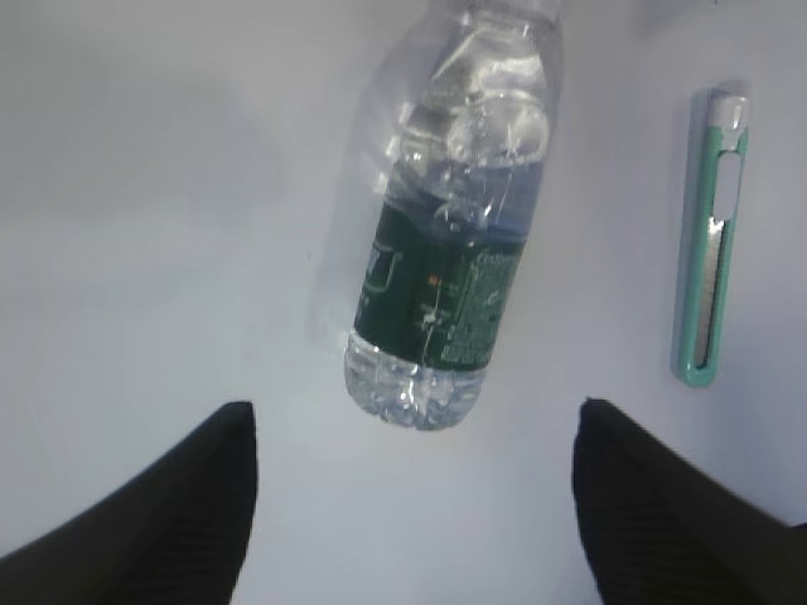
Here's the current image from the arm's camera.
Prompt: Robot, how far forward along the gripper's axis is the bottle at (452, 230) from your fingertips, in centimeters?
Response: 11.8 centimeters

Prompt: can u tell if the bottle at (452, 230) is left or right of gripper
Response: Right

